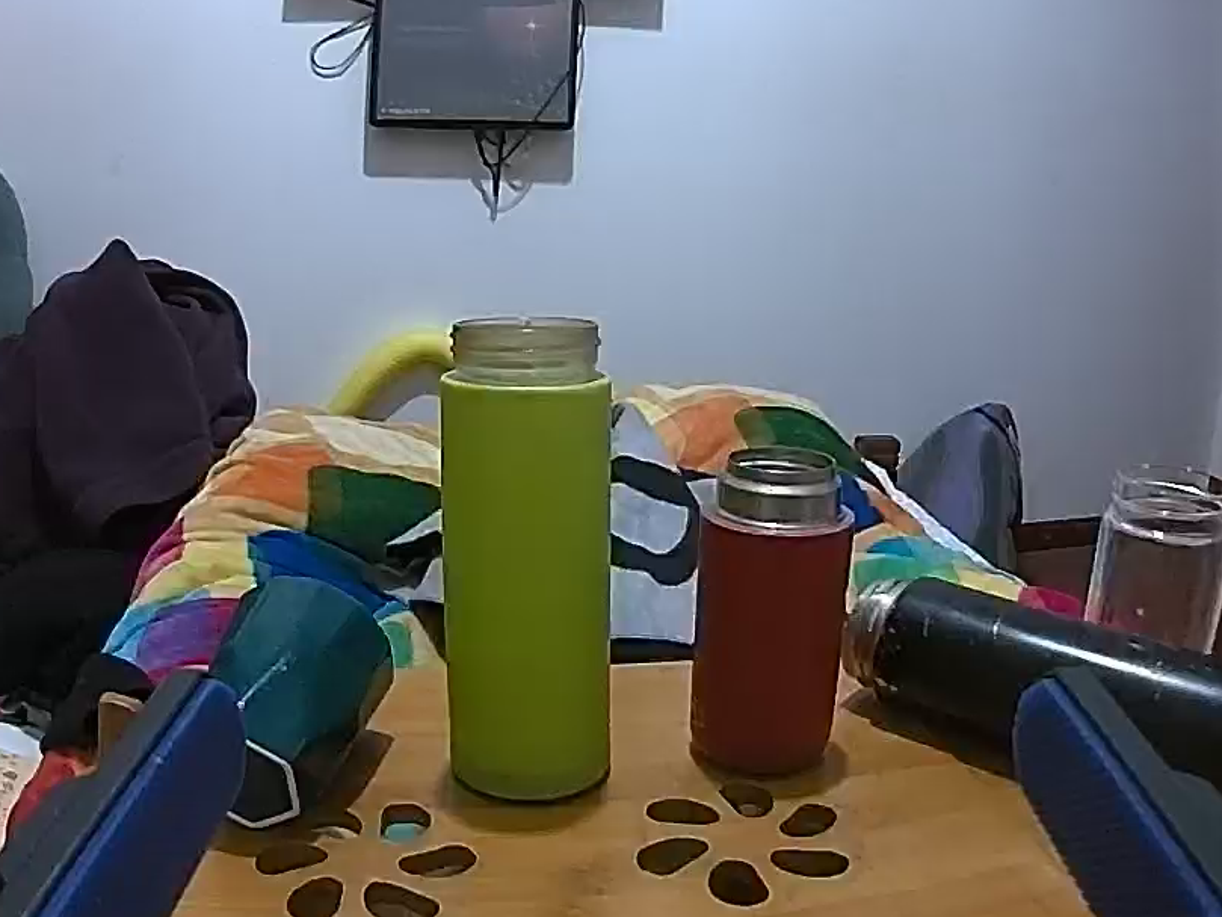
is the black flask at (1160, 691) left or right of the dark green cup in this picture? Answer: right
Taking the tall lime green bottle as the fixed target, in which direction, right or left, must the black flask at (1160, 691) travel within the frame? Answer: left
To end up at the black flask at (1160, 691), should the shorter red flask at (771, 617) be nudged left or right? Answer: right
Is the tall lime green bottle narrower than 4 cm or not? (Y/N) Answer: N
